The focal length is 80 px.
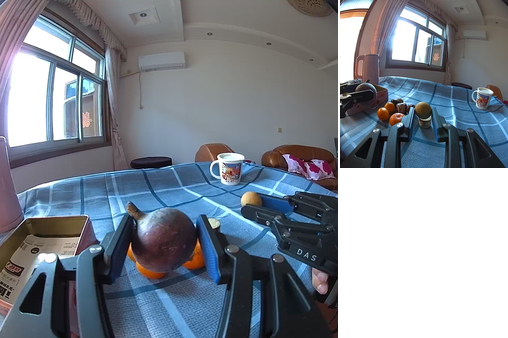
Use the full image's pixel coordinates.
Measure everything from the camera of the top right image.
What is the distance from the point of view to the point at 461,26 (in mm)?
2063

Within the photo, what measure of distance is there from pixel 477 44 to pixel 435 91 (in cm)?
246.8

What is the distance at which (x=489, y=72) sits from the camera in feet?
5.530

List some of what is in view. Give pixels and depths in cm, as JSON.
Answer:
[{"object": "small tan-green round fruit", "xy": [423, 110], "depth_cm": 10.5}]

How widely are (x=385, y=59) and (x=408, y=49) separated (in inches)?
23.02

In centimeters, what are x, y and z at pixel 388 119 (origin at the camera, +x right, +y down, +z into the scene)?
(-10.1, 10.1, 19.4)

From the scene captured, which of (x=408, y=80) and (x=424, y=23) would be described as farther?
(x=424, y=23)

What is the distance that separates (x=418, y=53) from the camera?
172.5cm

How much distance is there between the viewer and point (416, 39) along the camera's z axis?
60.26 inches

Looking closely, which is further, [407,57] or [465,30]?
[465,30]

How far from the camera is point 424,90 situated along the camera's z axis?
0.471 metres

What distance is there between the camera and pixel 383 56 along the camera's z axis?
110.9 cm

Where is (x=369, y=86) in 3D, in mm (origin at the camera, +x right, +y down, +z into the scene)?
(-104, 3, 126)

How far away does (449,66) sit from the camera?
2.399 meters

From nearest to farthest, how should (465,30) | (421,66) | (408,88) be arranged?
1. (408,88)
2. (421,66)
3. (465,30)

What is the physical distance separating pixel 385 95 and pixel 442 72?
220.4cm

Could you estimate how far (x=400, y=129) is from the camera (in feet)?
0.221

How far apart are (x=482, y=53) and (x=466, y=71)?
31.02 inches
